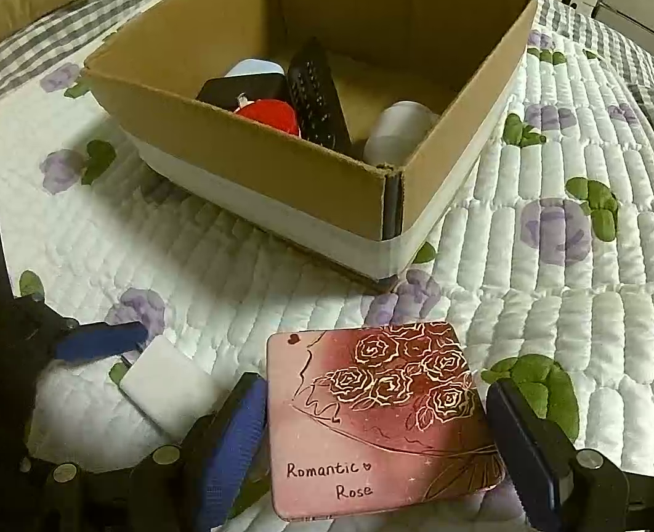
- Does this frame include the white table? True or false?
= false
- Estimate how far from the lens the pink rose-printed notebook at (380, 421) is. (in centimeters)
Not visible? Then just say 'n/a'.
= 10.7
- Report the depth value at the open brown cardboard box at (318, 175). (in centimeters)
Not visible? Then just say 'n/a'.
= 13.0
